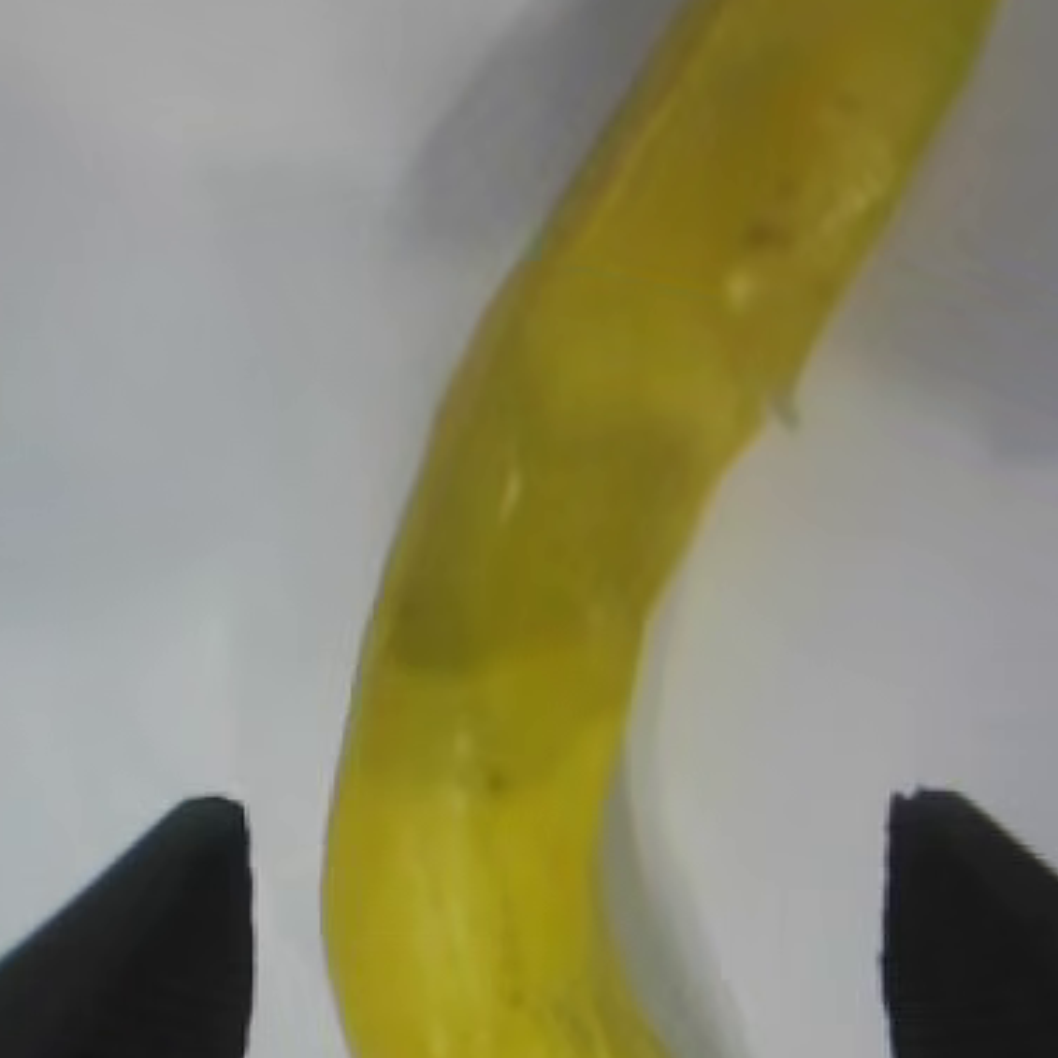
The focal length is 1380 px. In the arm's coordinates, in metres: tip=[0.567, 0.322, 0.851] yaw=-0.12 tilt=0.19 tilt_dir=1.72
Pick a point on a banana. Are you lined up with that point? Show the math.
Banana: pixel (663, 315)
Where the gripper would land: (580, 742)
Error right in the picture ≈ 0.008 m
Error up in the picture ≈ 0.048 m
Picture right, in the arm's axes = (cos(yaw), sin(yaw)) = (cos(-0.12), sin(-0.12)) = (0.993, -0.120)
Picture up, in the arm's axes = (-sin(yaw), cos(yaw)) = (0.120, 0.993)
Move = error right · picture right + error up · picture up = 0.008 · (0.993, -0.120) + 0.048 · (0.120, 0.993) = (0.014, 0.047) m
Goal = tip + move = (0.567, 0.322) + (0.014, 0.047) = (0.581, 0.369) m
Distance to move = √(0.014² + 0.047²) = 0.049 m
Lined up (within 0.02 m)? 0.049 ≥ 0.02, so no
